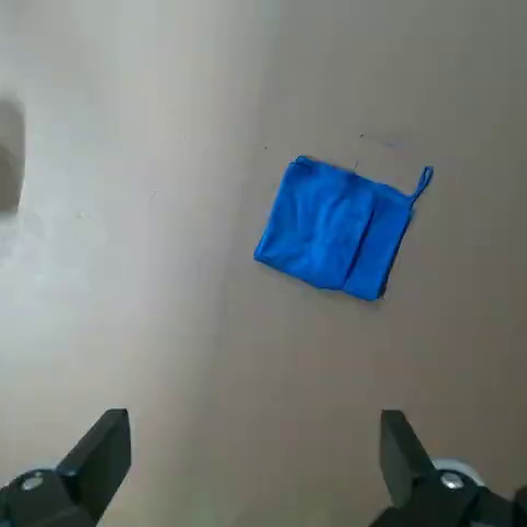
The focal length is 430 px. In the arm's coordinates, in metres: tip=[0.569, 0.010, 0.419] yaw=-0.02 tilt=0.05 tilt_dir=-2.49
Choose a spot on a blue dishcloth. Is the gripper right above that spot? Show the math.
Blue dishcloth: pixel (337, 224)
Going straight down, the gripper lands at: (287, 262)
Error right in the image ≈ 0.065 m
Error up in the image ≈ 0.048 m
Image right, in the arm's axes = (cos(yaw), sin(yaw)) = (cos(-0.02), sin(-0.02)) = (1.000, -0.020)
Image up, in the arm's axes = (-sin(yaw), cos(yaw)) = (0.020, 1.000)
Move = error right × image right + error up × image up = 0.065 × (1.000, -0.020) + 0.048 × (0.020, 1.000) = (0.066, 0.047) m
Goal = tip + move = (0.569, 0.010) + (0.066, 0.047) = (0.635, 0.057) m
Length of the move = √(0.066² + 0.047²) = 0.081 m
Lined up (within 0.02 m)? 0.081 ≥ 0.02, so no
